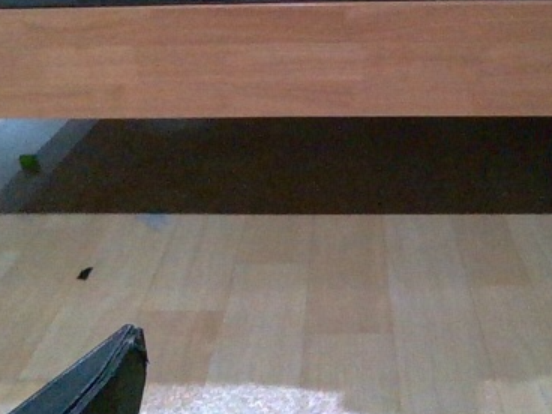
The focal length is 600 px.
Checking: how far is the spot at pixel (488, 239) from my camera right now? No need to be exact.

1050 millimeters

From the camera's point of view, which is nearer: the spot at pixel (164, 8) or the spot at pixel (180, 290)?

The spot at pixel (164, 8)

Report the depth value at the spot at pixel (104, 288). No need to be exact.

1010 millimeters

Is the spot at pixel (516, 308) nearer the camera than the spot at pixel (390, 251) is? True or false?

True

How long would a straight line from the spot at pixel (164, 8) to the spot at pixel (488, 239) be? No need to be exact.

666 millimeters

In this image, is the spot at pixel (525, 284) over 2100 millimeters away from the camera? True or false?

False

